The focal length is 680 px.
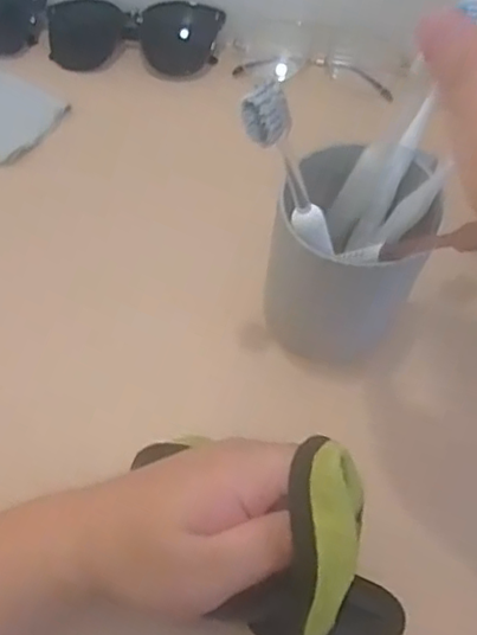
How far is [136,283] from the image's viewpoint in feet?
1.798

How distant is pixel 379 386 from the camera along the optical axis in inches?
16.13

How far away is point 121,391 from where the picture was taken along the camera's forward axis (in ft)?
1.831

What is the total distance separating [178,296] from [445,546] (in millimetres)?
287

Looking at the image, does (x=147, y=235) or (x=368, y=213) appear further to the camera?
(x=147, y=235)

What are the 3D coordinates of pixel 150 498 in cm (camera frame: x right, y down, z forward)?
(-3.6, 7.4, 27.7)

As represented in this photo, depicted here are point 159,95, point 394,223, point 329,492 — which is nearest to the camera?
point 329,492

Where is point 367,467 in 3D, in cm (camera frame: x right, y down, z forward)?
(7.0, 8.2, 38.8)

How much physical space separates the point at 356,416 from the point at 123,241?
9.36 inches

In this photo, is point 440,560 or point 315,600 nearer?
point 315,600

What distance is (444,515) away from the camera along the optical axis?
1.210ft

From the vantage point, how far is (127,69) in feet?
1.783

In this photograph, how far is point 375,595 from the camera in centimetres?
33.9

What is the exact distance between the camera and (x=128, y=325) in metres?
0.553

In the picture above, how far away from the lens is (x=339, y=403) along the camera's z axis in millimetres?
407

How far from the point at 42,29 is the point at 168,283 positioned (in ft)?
0.766

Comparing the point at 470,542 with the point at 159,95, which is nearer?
the point at 470,542

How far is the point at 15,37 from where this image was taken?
54.4 cm

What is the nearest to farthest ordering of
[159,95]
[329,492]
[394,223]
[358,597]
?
[329,492]
[358,597]
[394,223]
[159,95]

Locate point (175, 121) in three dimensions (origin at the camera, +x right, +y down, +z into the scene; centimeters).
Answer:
(-5.0, -15.3, 53.4)

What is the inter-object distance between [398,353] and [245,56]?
0.914 ft

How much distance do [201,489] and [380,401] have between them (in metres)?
0.163

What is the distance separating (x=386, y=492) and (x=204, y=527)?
14.5 cm
